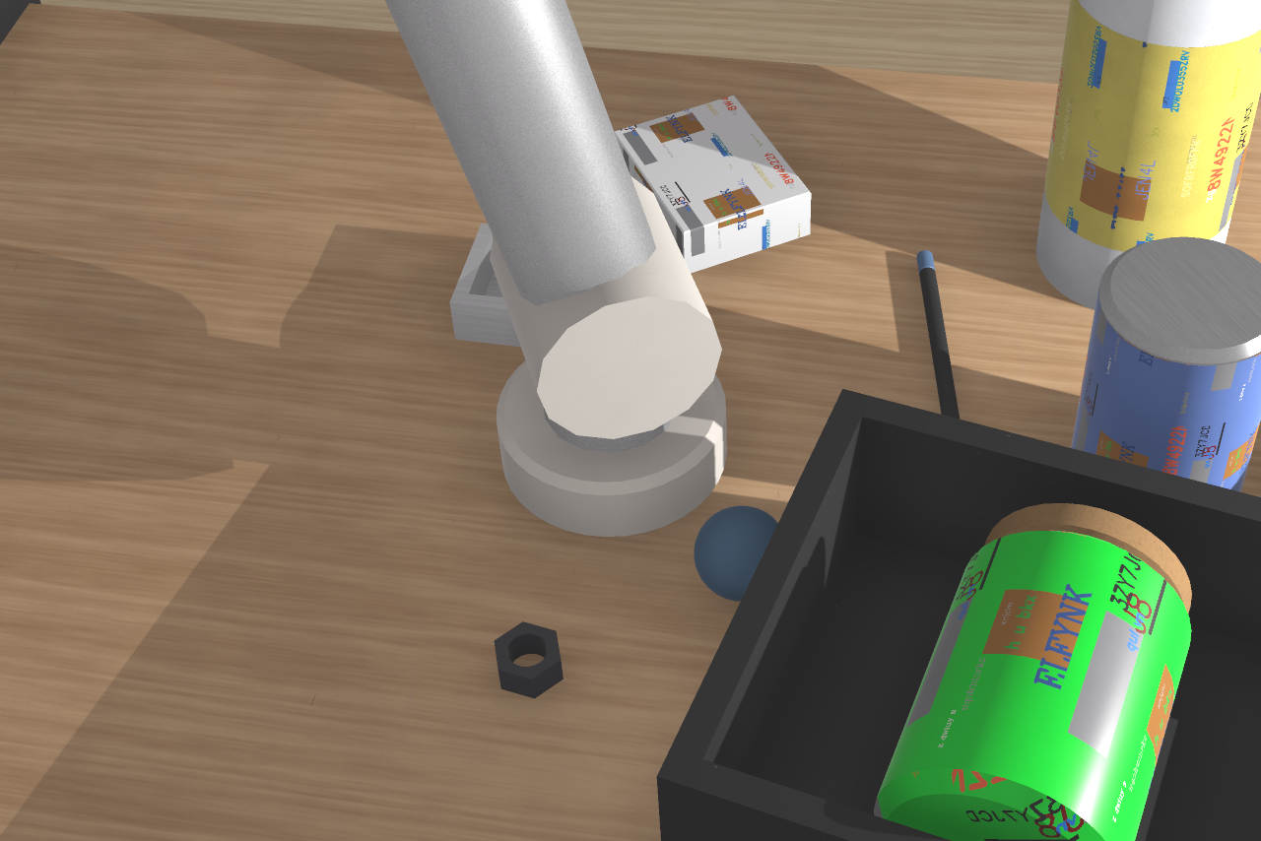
Input: What distance is the nut at column 524, row 645 from the camera at, in mm?
Output: 799 millimeters
Input: dist the ball at column 732, row 549 to the box at column 717, row 182, in mm?
Output: 242 millimeters
Input: Depth reading at the ball at column 732, row 549, in mm?
Output: 791 millimeters
